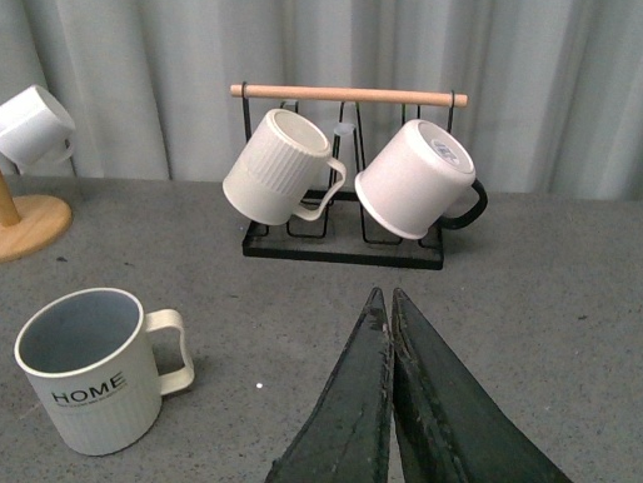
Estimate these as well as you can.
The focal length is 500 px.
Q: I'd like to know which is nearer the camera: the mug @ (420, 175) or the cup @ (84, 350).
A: the cup
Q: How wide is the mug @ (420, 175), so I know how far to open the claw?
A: roughly 11.1 centimetres
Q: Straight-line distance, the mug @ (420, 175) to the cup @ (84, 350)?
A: roughly 31.4 centimetres
